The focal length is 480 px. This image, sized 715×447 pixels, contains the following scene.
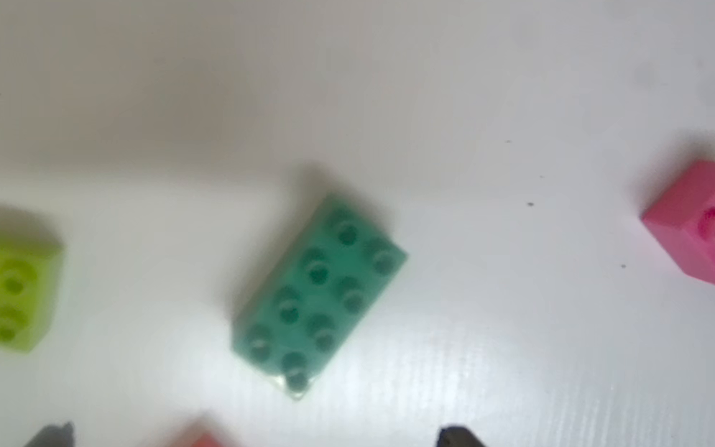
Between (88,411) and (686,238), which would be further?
(686,238)

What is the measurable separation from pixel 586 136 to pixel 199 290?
0.515 feet

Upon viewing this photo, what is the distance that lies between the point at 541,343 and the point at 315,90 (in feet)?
0.427

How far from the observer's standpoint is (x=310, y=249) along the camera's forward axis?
0.546 ft

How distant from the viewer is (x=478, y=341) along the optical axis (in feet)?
0.688

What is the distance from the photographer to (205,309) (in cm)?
18.0

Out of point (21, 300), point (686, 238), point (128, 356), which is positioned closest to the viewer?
point (21, 300)

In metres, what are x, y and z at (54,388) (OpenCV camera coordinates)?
(-0.116, 0.060, 0.171)

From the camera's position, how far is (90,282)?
6.58 inches

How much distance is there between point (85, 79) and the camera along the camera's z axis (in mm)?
153

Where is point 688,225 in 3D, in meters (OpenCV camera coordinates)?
(0.114, -0.001, 0.201)

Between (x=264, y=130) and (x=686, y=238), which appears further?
(x=686, y=238)

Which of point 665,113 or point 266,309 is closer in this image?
point 266,309

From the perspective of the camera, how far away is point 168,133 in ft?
0.537

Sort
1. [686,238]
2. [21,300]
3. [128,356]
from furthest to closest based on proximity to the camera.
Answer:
[686,238] → [128,356] → [21,300]

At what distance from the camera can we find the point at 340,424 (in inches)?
7.98

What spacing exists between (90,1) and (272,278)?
4.44 inches

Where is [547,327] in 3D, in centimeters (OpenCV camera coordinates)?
(7.2, 3.7, 21.5)

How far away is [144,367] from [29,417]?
4.9 cm

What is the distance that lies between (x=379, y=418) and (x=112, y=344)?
0.358 ft

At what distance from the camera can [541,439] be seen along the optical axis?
0.225m

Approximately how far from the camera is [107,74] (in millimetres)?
154
